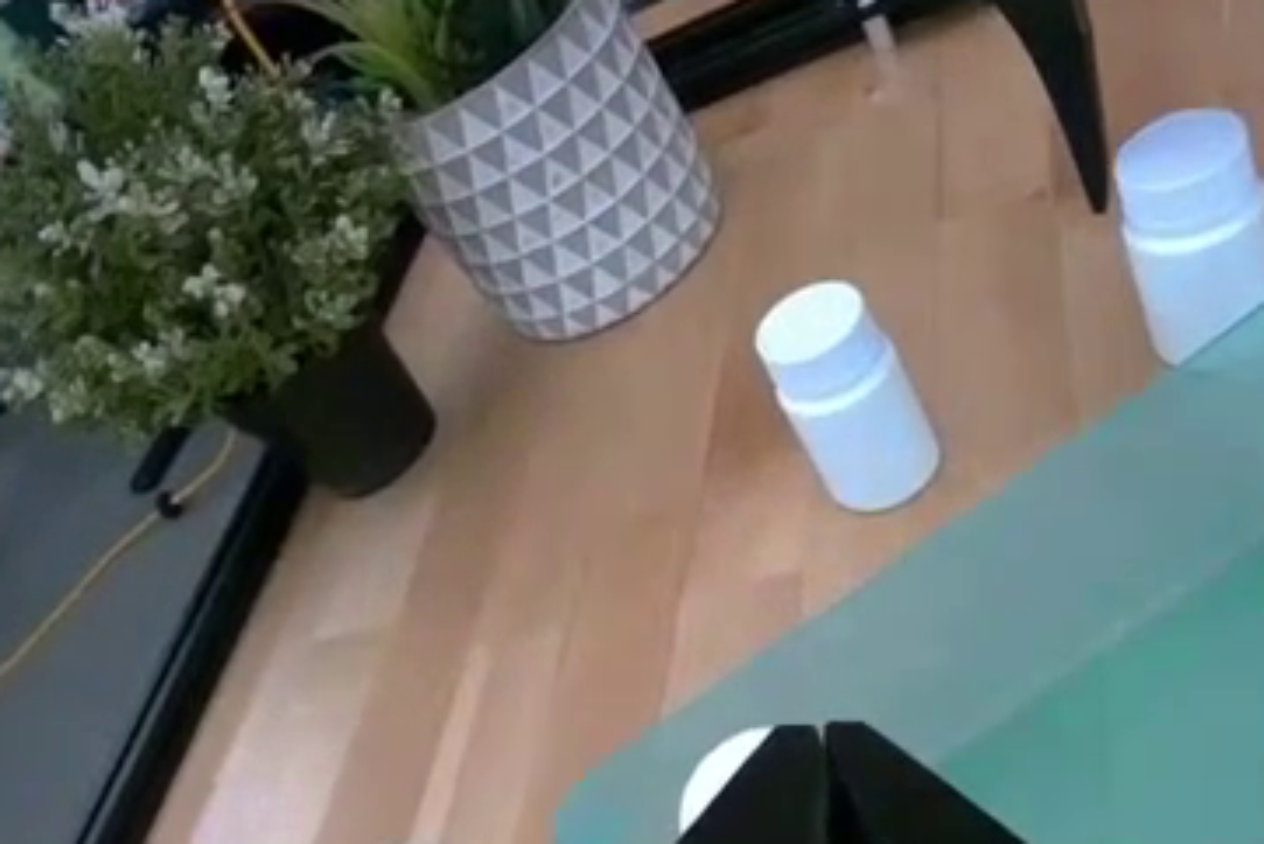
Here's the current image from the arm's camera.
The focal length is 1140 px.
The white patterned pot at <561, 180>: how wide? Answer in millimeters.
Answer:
119 mm
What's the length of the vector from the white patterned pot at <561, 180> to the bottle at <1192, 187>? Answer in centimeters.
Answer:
26.7 cm
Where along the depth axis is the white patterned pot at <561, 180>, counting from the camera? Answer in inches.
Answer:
18.8 in
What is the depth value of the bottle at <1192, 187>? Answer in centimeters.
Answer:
30.5 cm
